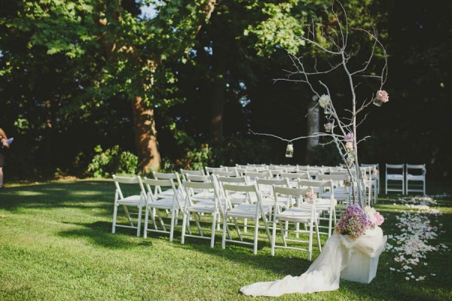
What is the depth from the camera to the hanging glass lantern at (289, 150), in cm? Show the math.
Edges: (291, 143), (288, 158)
Actual size across the view: about 18.3 cm
Size in the image = sqrt((291 - 288)^2 + (158 - 143)^2) = 15 px
Focal length: about 430 px
Distance = focal length * actual size / size in the image = 430 * 18.3 / 15 = 524.6 cm
